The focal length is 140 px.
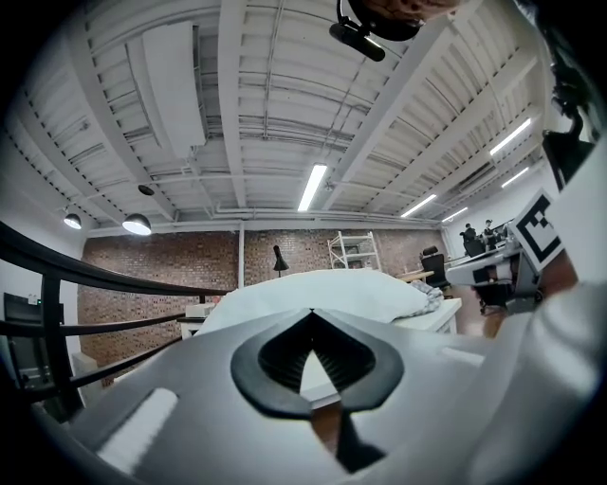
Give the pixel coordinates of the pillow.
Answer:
(322, 289)

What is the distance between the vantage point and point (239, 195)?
2539 millimetres

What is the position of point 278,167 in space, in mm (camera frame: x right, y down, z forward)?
(-536, -1297, 2395)

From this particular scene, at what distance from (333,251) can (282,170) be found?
2.259m

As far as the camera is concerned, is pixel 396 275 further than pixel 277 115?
Yes

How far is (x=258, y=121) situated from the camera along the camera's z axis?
1571mm

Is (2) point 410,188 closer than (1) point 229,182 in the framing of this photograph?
No

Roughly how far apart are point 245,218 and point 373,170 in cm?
310.2

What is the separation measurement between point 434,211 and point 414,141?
11.929 ft

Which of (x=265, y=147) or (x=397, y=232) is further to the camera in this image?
(x=397, y=232)

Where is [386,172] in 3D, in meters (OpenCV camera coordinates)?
(1.735, -1.474, 2.794)

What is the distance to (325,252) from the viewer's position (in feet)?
11.777

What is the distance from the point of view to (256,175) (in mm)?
2118

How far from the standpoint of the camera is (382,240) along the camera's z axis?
4170 millimetres

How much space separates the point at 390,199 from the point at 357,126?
2.143 metres

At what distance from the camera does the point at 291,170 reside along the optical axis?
8.305 feet

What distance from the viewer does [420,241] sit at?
184.95 inches

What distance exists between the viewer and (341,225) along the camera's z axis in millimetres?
3988
